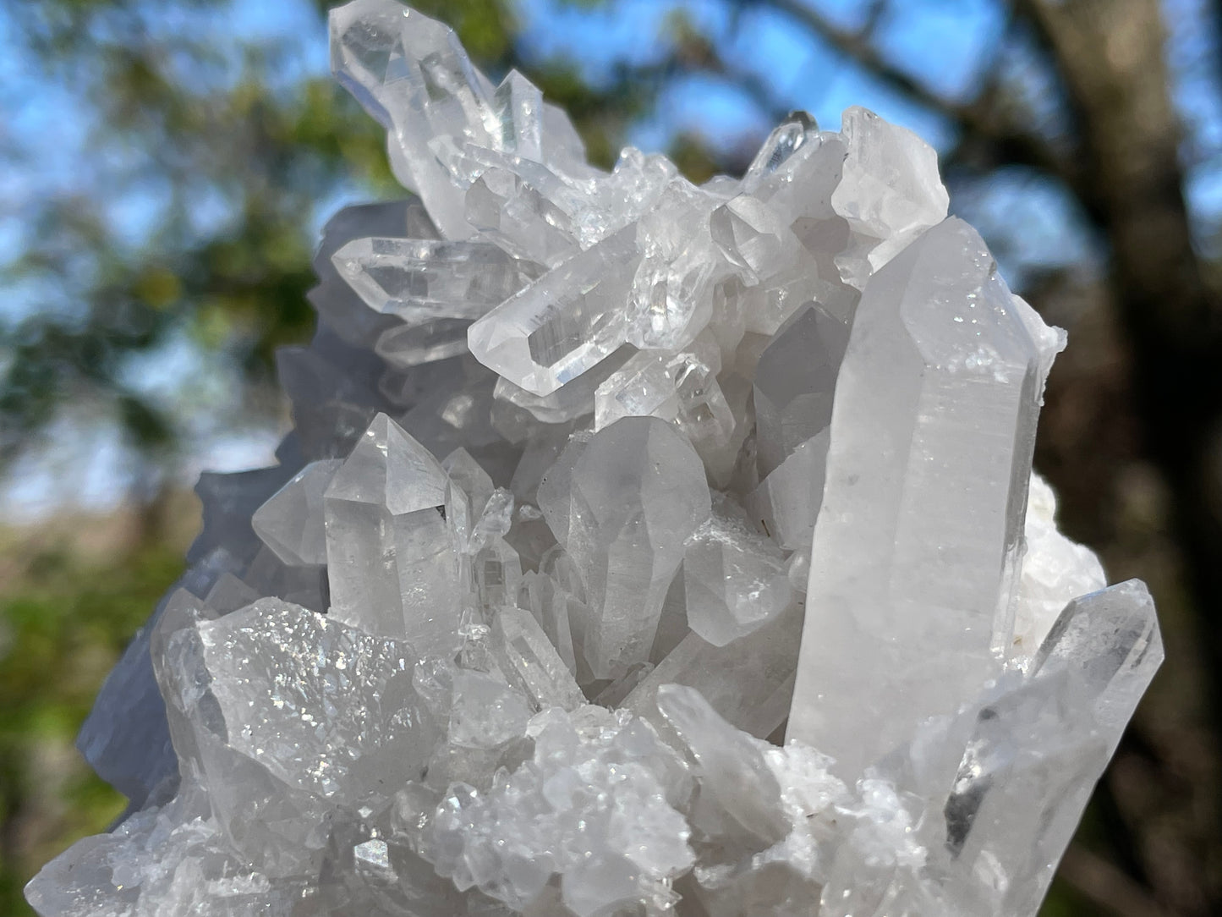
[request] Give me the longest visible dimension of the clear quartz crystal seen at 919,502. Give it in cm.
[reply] 4.2 cm
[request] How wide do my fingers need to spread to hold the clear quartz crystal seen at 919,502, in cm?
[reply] 1.5 cm
